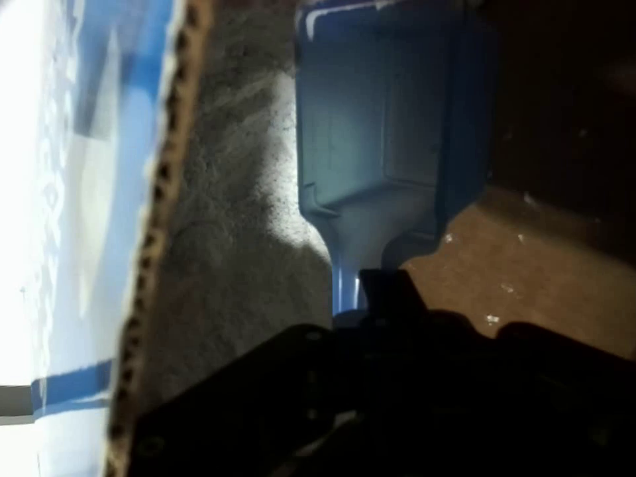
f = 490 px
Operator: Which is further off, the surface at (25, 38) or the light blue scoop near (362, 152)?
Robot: the surface at (25, 38)
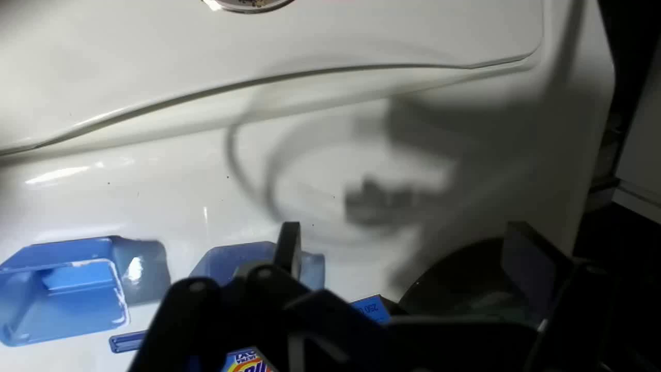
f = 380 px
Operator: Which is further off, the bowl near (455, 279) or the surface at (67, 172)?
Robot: the bowl near (455, 279)
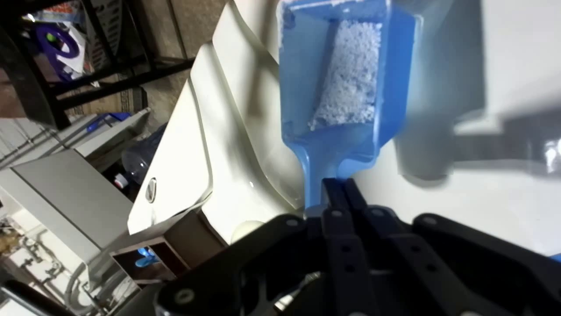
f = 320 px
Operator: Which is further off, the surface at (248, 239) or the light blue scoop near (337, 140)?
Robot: the light blue scoop near (337, 140)
